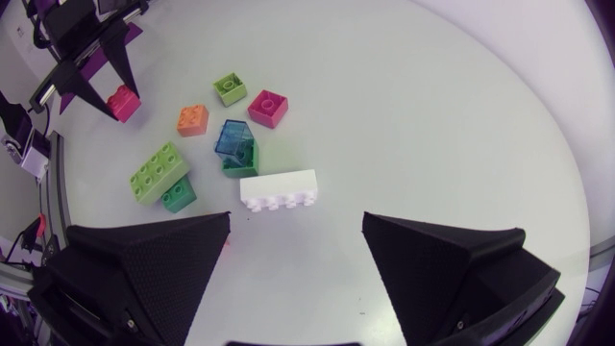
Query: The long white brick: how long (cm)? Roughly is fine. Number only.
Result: 6
